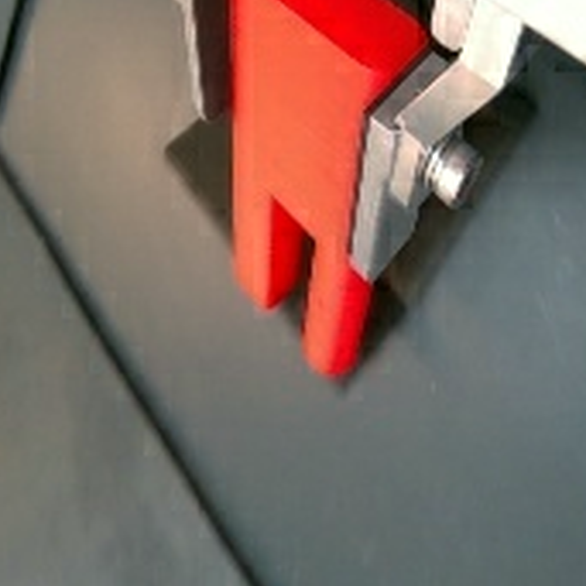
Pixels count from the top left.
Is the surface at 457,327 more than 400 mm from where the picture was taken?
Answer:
No
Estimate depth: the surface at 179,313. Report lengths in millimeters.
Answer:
307
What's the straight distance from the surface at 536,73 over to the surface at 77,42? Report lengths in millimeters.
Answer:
263
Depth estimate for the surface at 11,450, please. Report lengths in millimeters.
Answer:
311
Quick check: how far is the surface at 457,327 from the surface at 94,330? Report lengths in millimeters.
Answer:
225
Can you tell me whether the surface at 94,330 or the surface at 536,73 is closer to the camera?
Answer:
surface at 536,73
